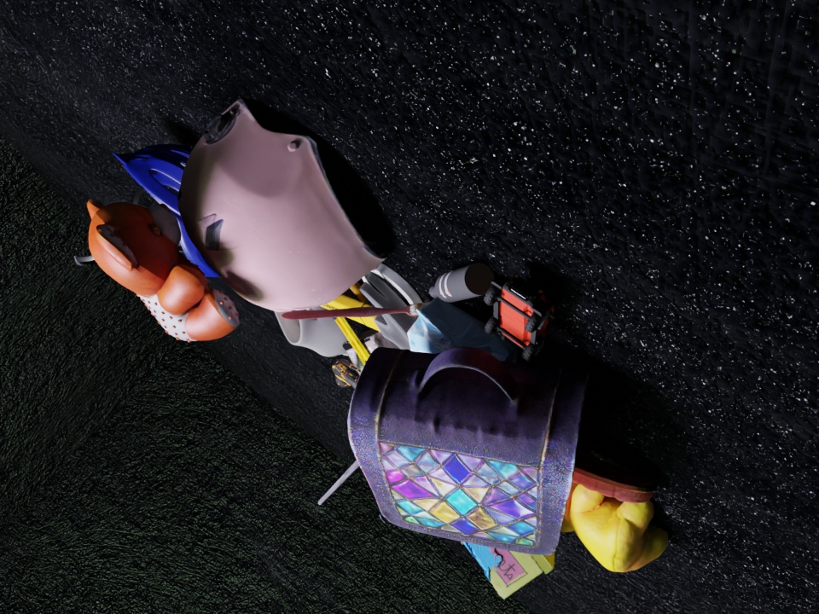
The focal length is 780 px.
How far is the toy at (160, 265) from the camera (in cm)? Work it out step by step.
Edges: (86, 204), (239, 325)
Real size ≈ 20.1 cm
Size in pixels = √((239 - 86)² + (325 - 204)²) = 195 px
Depth = focal length × real size / size in pixels = 780 × 20.1 / 195 = 80.4 cm
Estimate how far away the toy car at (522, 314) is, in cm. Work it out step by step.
Edges: (523, 281), (523, 358)
Real size ≈ 6.6 cm
Size in pixels = 358 - 281 = 77 px
Depth = focal length × real size / size in pixels = 780 × 6.6 / 77 = 66.9 cm
